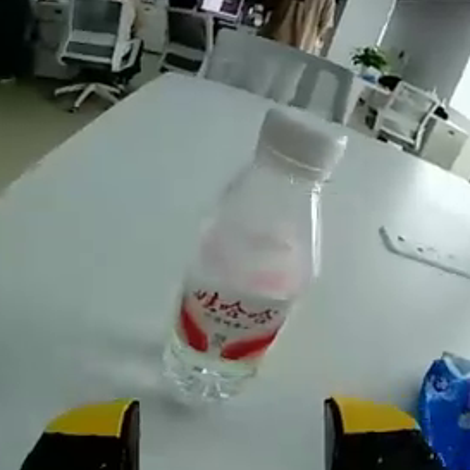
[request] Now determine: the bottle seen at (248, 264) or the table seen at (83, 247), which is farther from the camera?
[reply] the table
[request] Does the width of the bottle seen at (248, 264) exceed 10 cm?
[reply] no
